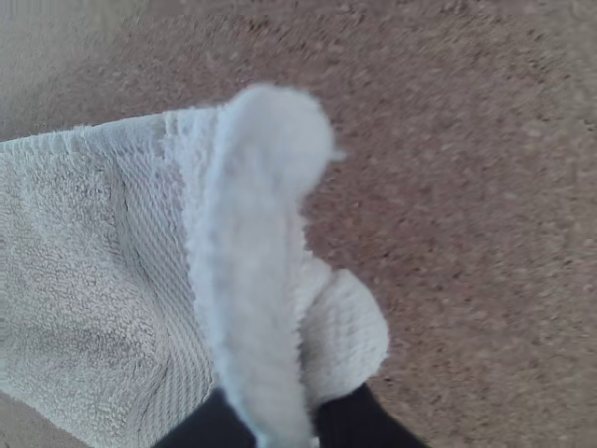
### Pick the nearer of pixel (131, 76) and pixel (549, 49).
pixel (549, 49)

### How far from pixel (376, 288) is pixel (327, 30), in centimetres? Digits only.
6.0

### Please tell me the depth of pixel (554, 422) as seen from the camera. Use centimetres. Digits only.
9.4

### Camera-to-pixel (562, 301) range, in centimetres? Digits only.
9.3

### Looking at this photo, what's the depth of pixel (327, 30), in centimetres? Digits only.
11.1

